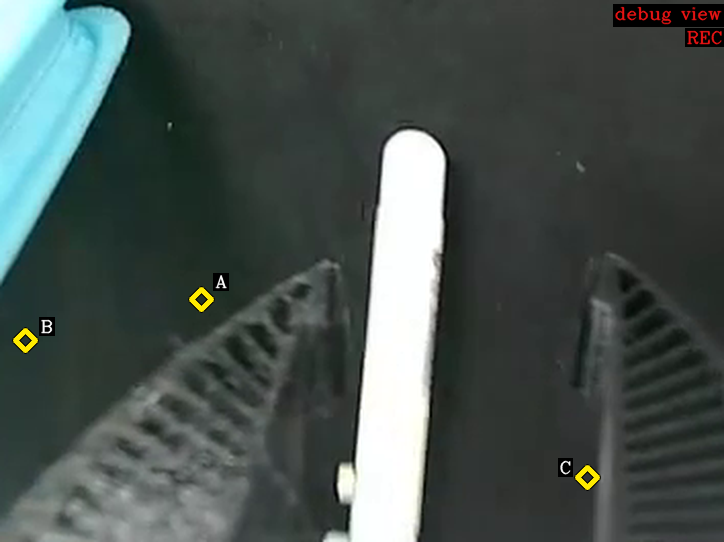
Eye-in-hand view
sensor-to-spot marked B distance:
21.4cm
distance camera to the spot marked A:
20.1cm
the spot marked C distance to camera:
17.4cm
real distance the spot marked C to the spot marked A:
8.7cm
